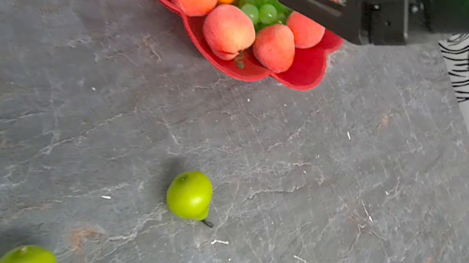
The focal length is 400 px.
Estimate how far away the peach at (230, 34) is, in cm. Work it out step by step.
Real size ≈ 3.9 cm
Edge pixels: (213, 10), (242, 50)
Size in the image = √((242 - 213)² + (50 - 10)²) = 49 px
Depth = focal length · real size / size in the image = 400 · 3.9 / 49 = 31.8 cm
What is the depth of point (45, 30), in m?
0.273
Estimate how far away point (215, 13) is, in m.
0.331
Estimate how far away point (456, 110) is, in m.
0.688
